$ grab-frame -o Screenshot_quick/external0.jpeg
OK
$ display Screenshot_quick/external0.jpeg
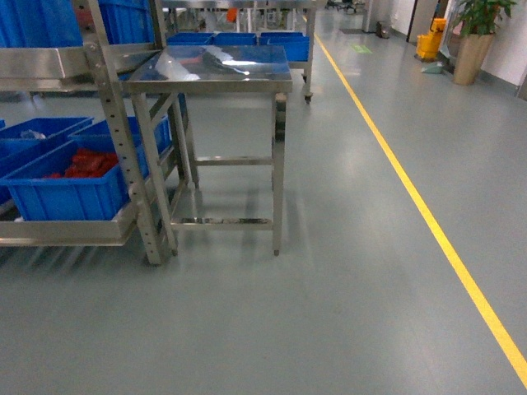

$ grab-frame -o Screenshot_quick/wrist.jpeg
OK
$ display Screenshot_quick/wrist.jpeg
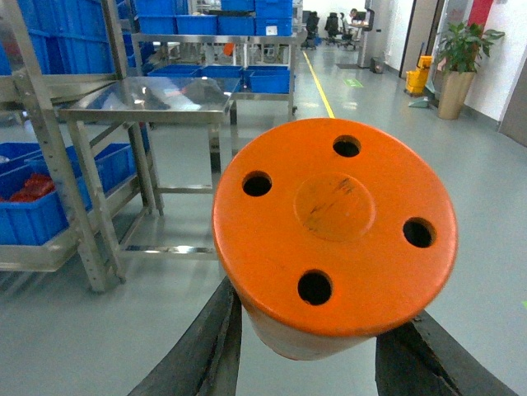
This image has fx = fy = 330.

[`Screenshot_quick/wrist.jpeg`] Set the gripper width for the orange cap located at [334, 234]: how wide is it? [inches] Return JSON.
{"value_in": 1.9}

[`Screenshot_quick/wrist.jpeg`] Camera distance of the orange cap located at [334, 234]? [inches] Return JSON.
{"value_in": 2.5}

